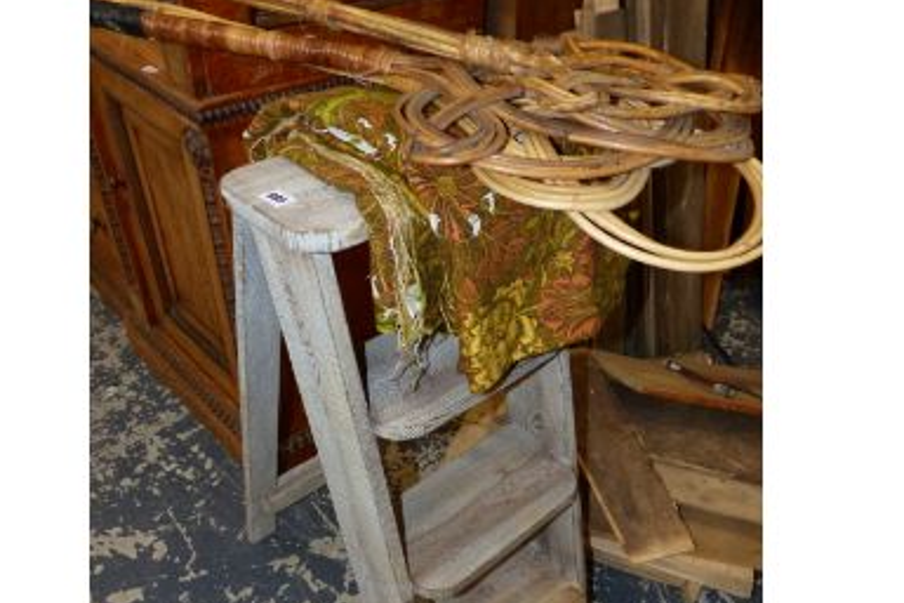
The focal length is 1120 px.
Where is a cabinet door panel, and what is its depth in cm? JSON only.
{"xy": [173, 227], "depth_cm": 203.9}
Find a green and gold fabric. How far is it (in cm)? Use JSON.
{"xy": [446, 239], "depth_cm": 118.6}
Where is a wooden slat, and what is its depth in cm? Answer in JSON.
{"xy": [627, 479], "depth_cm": 188.3}
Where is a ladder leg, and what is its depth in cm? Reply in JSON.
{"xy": [359, 498], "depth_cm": 135.3}
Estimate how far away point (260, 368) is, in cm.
167.4
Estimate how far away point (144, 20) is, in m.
1.329
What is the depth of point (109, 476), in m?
2.203
